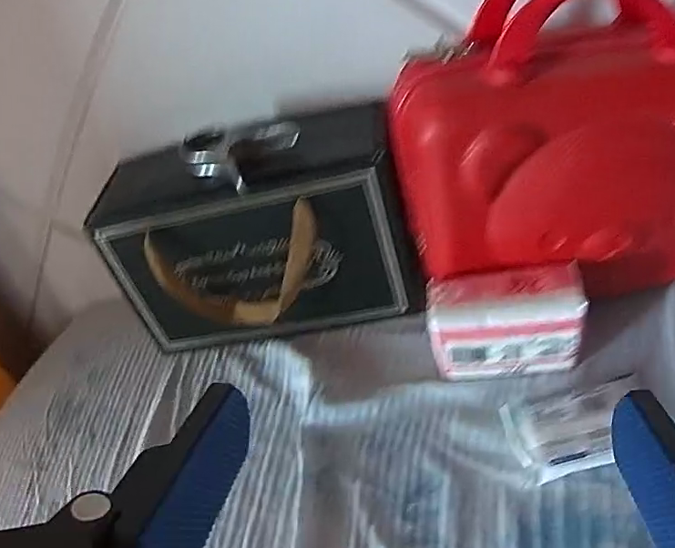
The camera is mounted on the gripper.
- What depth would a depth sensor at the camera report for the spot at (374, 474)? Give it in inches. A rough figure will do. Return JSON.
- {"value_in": 17}
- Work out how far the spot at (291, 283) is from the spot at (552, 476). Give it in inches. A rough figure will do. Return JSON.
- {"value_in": 11}
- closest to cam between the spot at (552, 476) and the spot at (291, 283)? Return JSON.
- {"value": "spot at (552, 476)"}
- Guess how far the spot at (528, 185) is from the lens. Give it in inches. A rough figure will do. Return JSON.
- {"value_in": 15}
